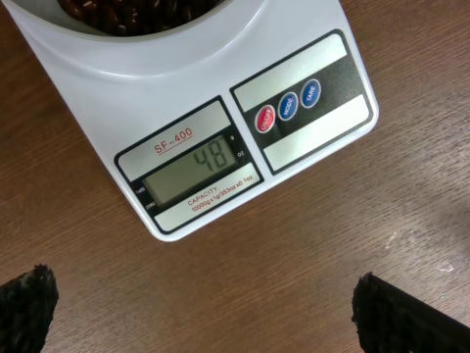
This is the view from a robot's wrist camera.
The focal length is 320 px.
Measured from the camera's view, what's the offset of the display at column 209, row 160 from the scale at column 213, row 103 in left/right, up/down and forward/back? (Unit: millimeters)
3 mm left, then 30 mm down, then 8 mm forward
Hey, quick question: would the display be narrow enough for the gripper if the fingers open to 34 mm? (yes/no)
Yes
